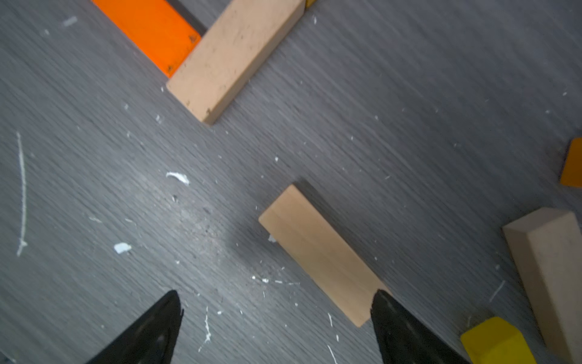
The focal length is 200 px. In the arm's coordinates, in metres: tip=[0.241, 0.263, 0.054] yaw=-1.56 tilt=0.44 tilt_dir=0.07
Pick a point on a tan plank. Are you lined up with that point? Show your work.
Tan plank: pixel (292, 220)
Going straight down, the gripper lands at: (285, 261)
Error right in the picture ≈ 0.004 m
Error up in the picture ≈ 0.029 m
Picture right, in the arm's axes = (cos(yaw), sin(yaw)) = (cos(-1.56), sin(-1.56)) = (0.011, -1.000)
Picture up, in the arm's axes = (-sin(yaw), cos(yaw)) = (1.000, 0.011)
Move = error right × picture right + error up × picture up = 0.004 × (0.011, -1.000) + 0.029 × (1.000, 0.011) = (0.029, -0.004) m
Target = tip + move = (0.241, 0.263) + (0.029, -0.004) = (0.270, 0.259) m
Distance to move = √(0.029² + (-0.004)²) = 0.029 m
Lined up (within 0.02 m)? 0.029 ≥ 0.02, so no
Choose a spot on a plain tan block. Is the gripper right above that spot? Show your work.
Plain tan block: pixel (253, 24)
Going straight down, the gripper lands at: (285, 261)
Error right in the picture ≈ -0.018 m
Error up in the picture ≈ 0.133 m
Picture right, in the arm's axes = (cos(yaw), sin(yaw)) = (cos(-1.56), sin(-1.56)) = (0.011, -1.000)
Picture up, in the arm's axes = (-sin(yaw), cos(yaw)) = (1.000, 0.011)
Move = error right × picture right + error up × picture up = -0.018 × (0.011, -1.000) + 0.133 × (1.000, 0.011) = (0.133, 0.019) m
Target = tip + move = (0.241, 0.263) + (0.133, 0.019) = (0.374, 0.282) m
Distance to move = √(0.133² + 0.019²) = 0.134 m
Lined up (within 0.02 m)? 0.134 ≥ 0.02, so no
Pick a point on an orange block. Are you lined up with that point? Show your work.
Orange block: pixel (150, 21)
Going straight down, the gripper lands at: (285, 261)
Error right in the picture ≈ -0.078 m
Error up in the picture ≈ 0.137 m
Picture right, in the arm's axes = (cos(yaw), sin(yaw)) = (cos(-1.56), sin(-1.56)) = (0.011, -1.000)
Picture up, in the arm's axes = (-sin(yaw), cos(yaw)) = (1.000, 0.011)
Move = error right × picture right + error up × picture up = -0.078 × (0.011, -1.000) + 0.137 × (1.000, 0.011) = (0.136, 0.080) m
Target = tip + move = (0.241, 0.263) + (0.136, 0.080) = (0.377, 0.343) m
Distance to move = √(0.136² + 0.080²) = 0.158 m
Lined up (within 0.02 m)? 0.158 ≥ 0.02, so no
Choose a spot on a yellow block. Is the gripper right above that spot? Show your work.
Yellow block: pixel (494, 343)
Going straight down, the gripper lands at: (285, 261)
Error right in the picture ≈ 0.129 m
Error up in the picture ≈ -0.039 m
Picture right, in the arm's axes = (cos(yaw), sin(yaw)) = (cos(-1.56), sin(-1.56)) = (0.011, -1.000)
Picture up, in the arm's axes = (-sin(yaw), cos(yaw)) = (1.000, 0.011)
Move = error right × picture right + error up × picture up = 0.129 × (0.011, -1.000) + (-0.039) × (1.000, 0.011) = (-0.038, -0.129) m
Target = tip + move = (0.241, 0.263) + (-0.038, -0.129) = (0.203, 0.134) m
Distance to move = √((-0.038)² + (-0.129)²) = 0.134 m
Lined up (within 0.02 m)? 0.134 ≥ 0.02, so no
